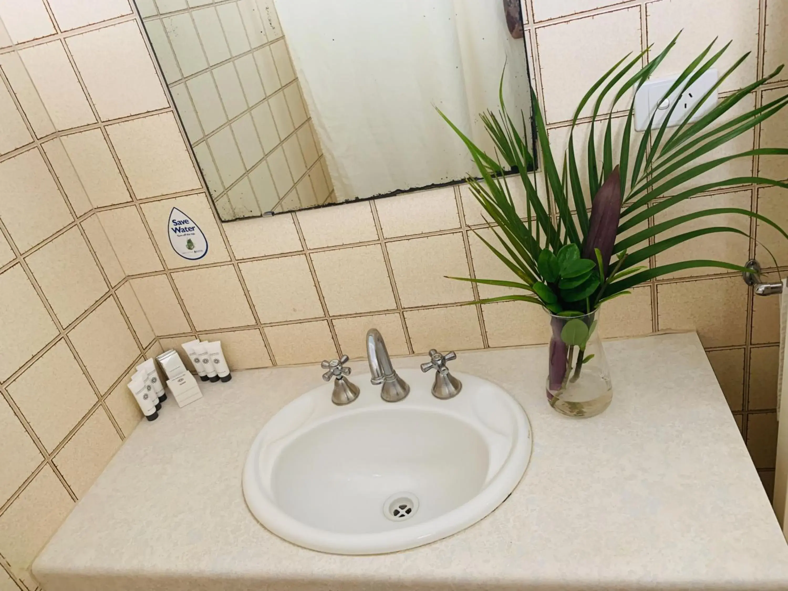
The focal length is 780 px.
Depth estimate for the electrical socket plate at pixel (664, 105), please. (Unit: cm)
About 112.9 cm.

So how far is the glass vase at pixel (577, 367) from the surface at (734, 249)? (Unit: cm)
About 32.5 cm.

depth of the glass vase at pixel (577, 367)
(Unit: cm)
About 115.4 cm.

